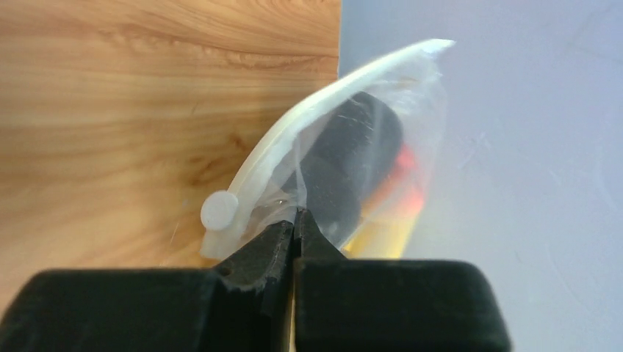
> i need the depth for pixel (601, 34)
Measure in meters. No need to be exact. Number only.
0.26
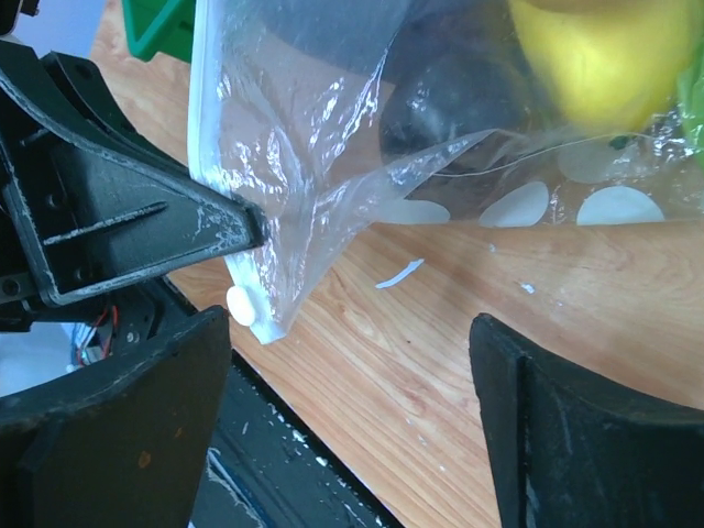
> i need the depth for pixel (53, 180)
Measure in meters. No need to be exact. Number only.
0.18
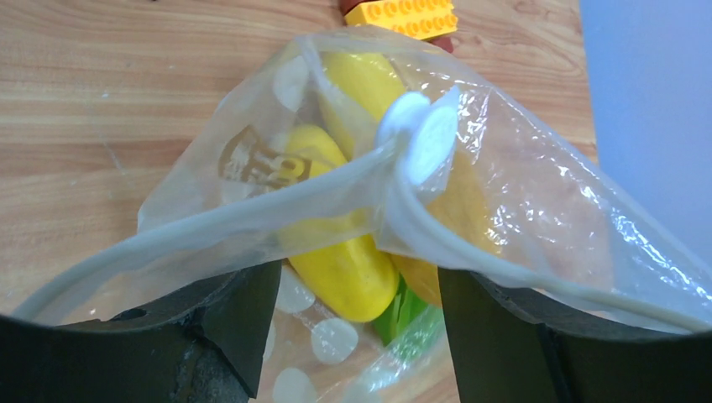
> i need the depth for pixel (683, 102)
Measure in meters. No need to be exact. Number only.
0.49
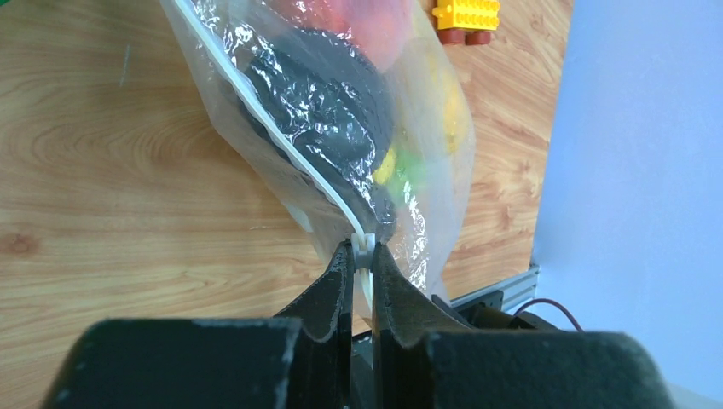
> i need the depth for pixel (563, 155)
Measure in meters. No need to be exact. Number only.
0.76
